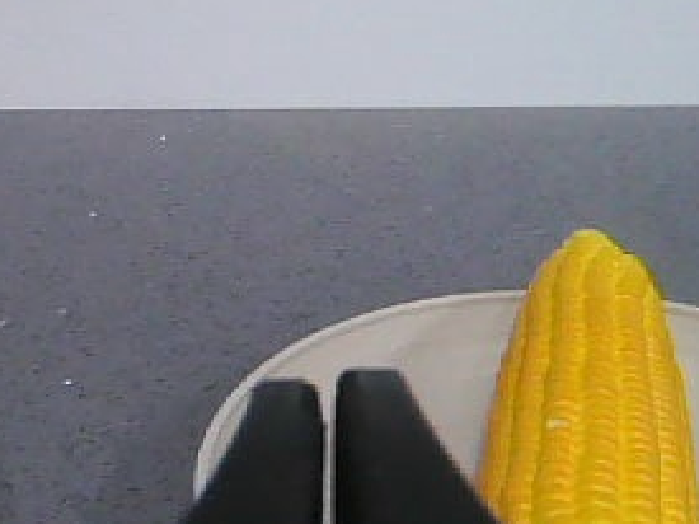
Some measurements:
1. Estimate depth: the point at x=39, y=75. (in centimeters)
68.1 centimeters
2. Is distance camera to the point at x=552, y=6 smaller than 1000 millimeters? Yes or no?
Yes
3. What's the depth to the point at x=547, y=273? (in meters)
0.370 meters
